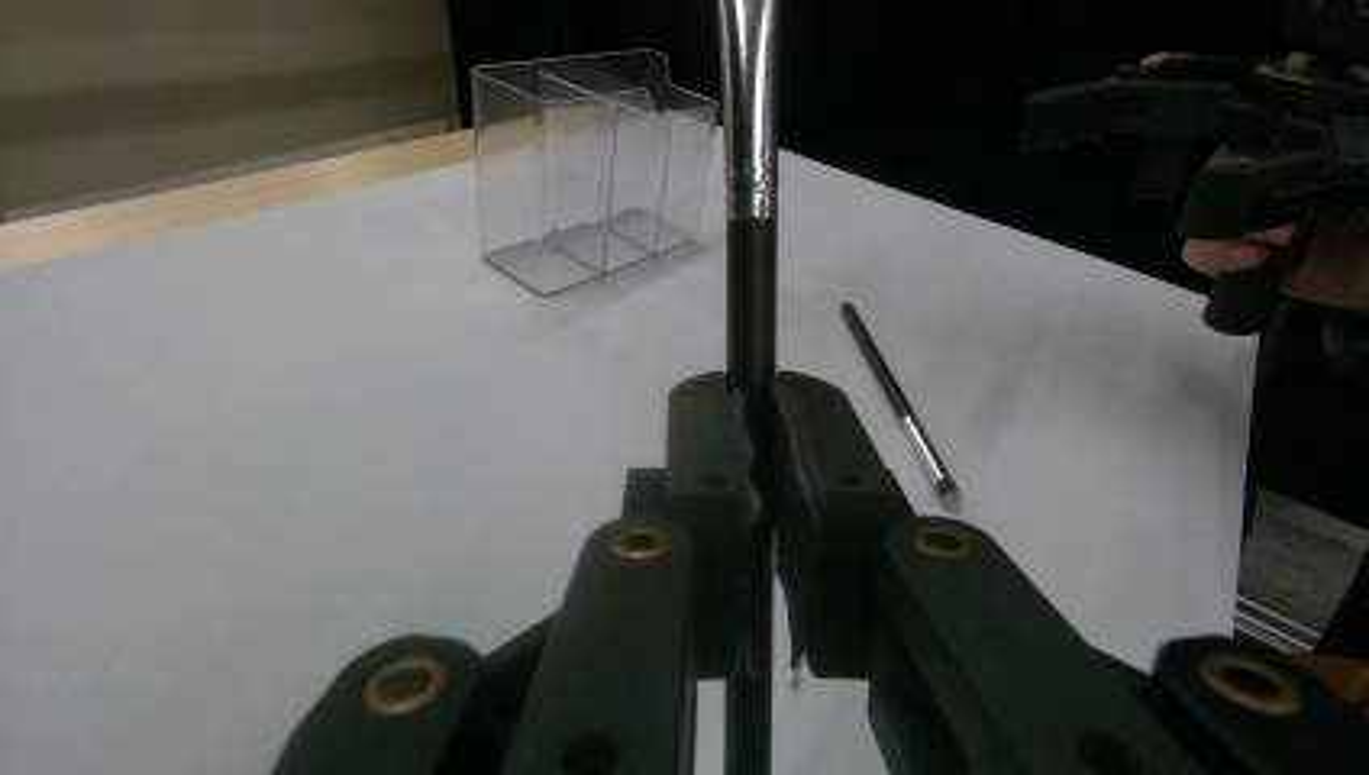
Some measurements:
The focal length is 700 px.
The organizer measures 13cm across.
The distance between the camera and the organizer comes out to 33cm.
